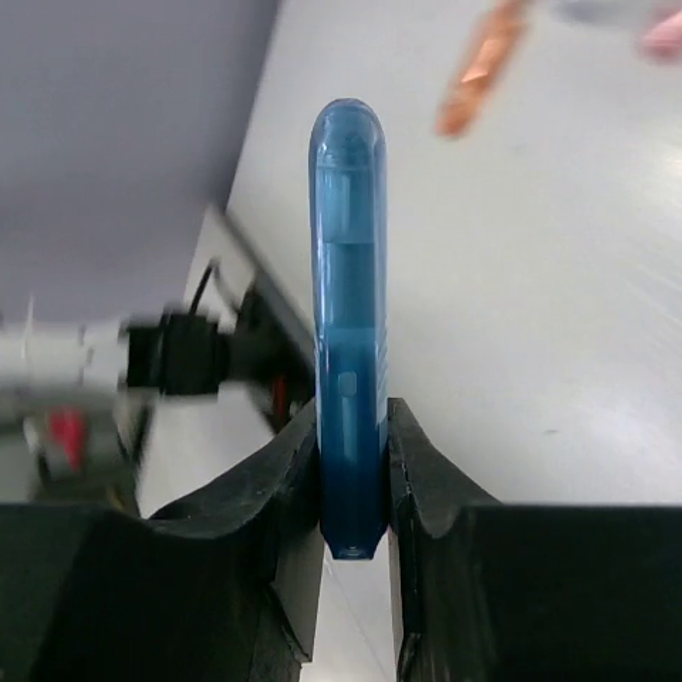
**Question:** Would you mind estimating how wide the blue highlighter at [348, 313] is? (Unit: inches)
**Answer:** 0.5

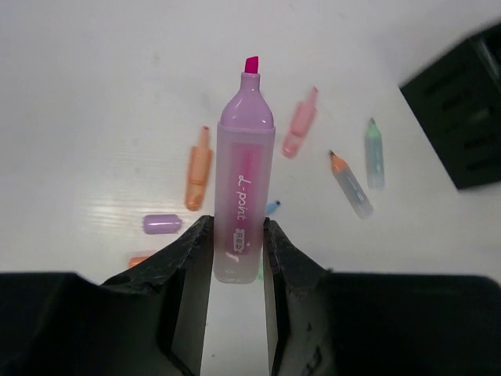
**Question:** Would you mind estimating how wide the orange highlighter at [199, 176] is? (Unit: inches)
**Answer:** 1.1

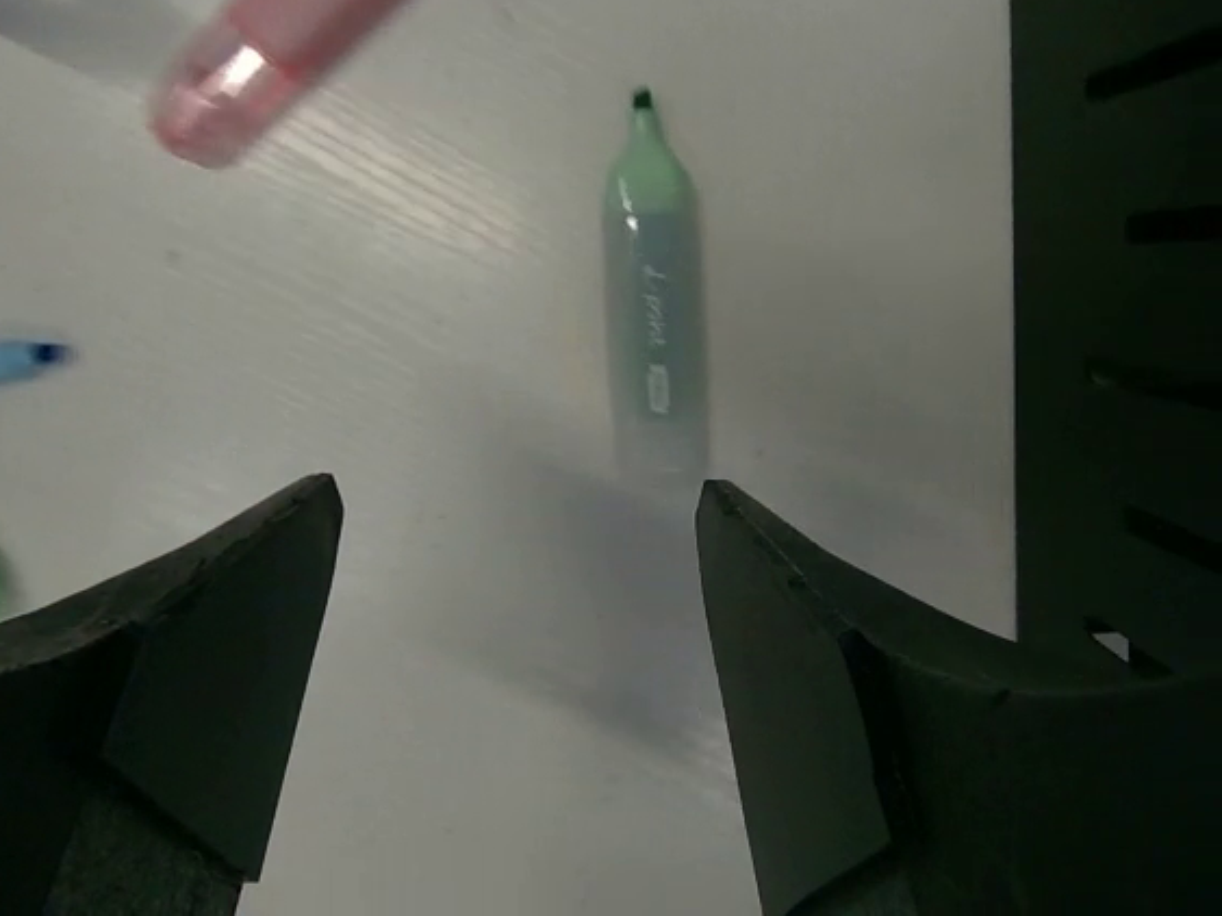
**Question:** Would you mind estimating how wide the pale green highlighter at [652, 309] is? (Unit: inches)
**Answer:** 1.0

